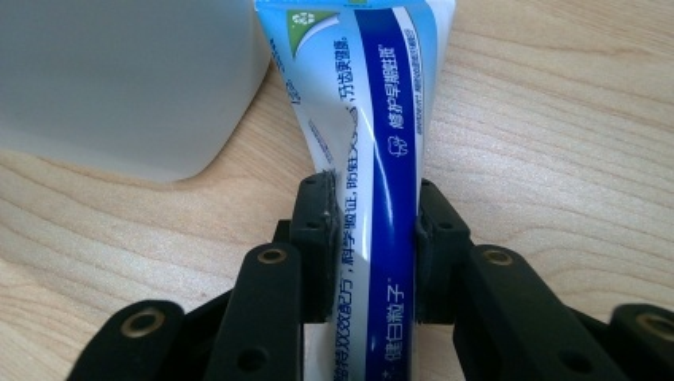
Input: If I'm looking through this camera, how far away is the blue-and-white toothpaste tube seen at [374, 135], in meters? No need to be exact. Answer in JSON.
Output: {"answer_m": 0.07}
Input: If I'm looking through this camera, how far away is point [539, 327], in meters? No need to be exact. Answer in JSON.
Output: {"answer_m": 0.05}
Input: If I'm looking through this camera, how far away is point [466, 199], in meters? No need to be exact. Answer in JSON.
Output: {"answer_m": 0.12}
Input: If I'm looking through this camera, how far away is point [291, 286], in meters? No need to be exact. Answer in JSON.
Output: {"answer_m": 0.06}
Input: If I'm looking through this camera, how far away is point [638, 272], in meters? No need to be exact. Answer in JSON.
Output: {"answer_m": 0.11}
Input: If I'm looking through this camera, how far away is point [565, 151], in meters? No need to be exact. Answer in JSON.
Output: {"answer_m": 0.11}
